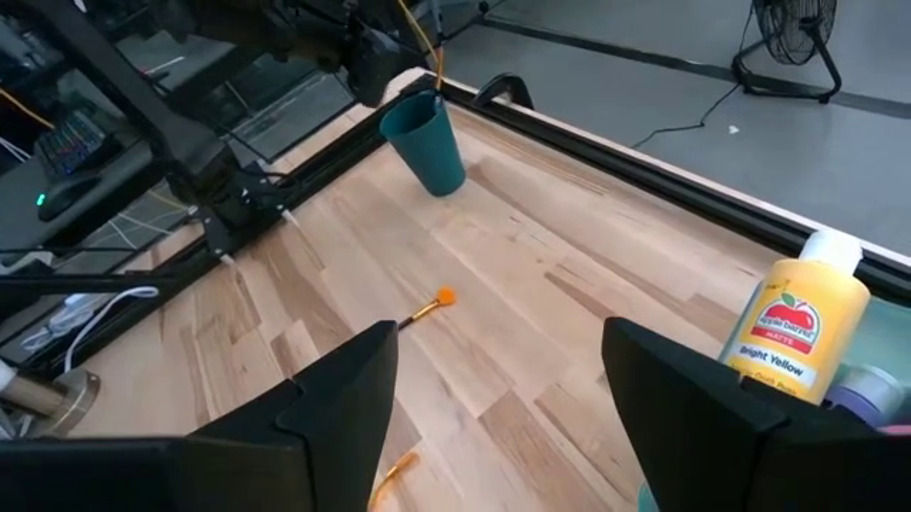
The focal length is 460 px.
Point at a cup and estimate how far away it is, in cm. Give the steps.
Pixel: (426, 142)
Edges: (402, 99), (454, 191)
Size in the image = √((454 - 402)² + (191 - 99)²) = 106 px
True size ≈ 12.8 cm
Distance = focal length · true size / size in the image = 460 · 12.8 / 106 = 55.5 cm
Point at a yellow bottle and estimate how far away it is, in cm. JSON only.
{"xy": [790, 327], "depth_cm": 24.7}
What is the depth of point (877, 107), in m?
1.511
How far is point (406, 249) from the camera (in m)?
0.549
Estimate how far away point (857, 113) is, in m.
1.527
